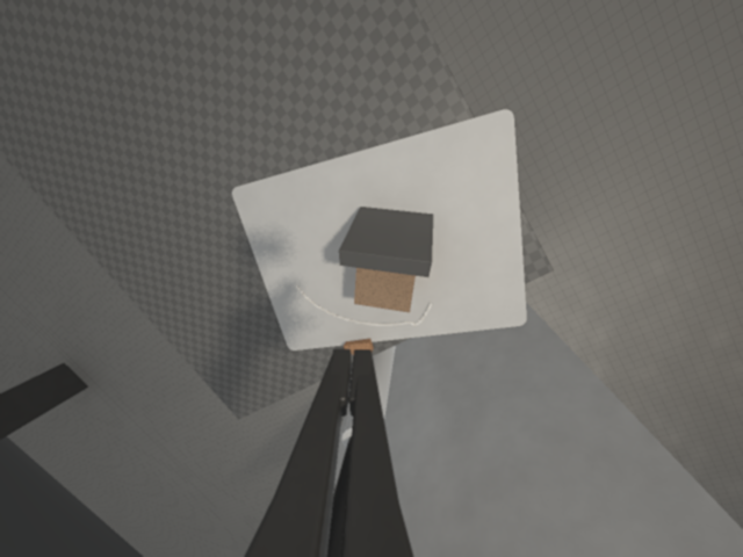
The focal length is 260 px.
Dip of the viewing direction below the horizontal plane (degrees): 69
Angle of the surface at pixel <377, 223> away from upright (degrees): 23
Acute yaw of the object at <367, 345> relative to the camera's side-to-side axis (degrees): 15
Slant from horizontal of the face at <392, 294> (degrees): 0
